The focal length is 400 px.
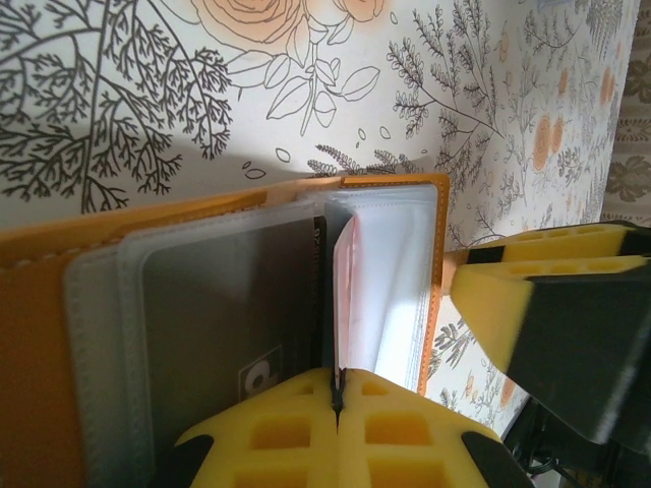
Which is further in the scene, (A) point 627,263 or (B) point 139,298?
(A) point 627,263

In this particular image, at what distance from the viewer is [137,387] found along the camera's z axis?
2.77 inches

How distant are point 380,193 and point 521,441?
39.0 centimetres

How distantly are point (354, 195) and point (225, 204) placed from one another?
4.7 cm

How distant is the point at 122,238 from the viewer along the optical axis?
0.225 feet

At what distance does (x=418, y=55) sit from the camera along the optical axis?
145 mm

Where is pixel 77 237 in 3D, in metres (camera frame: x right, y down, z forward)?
(-0.041, -0.001, 0.064)

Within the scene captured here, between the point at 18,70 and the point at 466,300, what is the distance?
0.15m

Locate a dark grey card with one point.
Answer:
[229, 306]

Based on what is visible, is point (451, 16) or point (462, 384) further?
point (462, 384)

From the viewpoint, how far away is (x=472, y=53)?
177 millimetres

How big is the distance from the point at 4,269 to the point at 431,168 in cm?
14.8

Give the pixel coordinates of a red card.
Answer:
(343,295)

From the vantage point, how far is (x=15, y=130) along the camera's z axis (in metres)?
0.06

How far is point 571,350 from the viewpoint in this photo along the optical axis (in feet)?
0.41

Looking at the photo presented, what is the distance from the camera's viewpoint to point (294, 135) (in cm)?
10.8

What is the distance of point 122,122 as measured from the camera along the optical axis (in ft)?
0.25

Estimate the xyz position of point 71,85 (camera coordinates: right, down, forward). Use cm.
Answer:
(-4.4, -2.7, 6.8)
